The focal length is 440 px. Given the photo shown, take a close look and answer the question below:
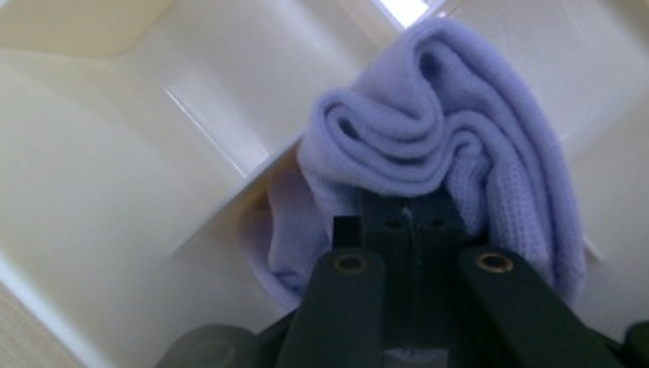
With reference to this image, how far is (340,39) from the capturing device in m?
0.125

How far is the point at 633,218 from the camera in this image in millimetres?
86

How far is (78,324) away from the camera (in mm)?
64

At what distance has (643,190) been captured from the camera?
0.295 feet

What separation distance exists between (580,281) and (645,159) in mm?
47

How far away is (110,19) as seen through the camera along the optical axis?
114 millimetres

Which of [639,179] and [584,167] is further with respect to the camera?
[584,167]

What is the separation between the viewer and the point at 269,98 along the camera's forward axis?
131 mm

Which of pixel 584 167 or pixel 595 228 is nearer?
pixel 595 228

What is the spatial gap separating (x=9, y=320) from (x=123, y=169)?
0.313 feet

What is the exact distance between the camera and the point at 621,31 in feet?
0.377

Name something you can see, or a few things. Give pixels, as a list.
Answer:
- lilac cloth (444, 141)

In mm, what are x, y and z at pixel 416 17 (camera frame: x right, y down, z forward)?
(26, -47, 121)

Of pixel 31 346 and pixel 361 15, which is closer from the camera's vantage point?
pixel 361 15

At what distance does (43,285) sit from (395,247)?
5.2 cm

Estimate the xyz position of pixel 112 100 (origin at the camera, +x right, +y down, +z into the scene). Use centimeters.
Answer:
(-5.5, -2.2, 11.8)

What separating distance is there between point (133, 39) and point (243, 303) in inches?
3.36

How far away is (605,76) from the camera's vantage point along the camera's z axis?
11.8cm
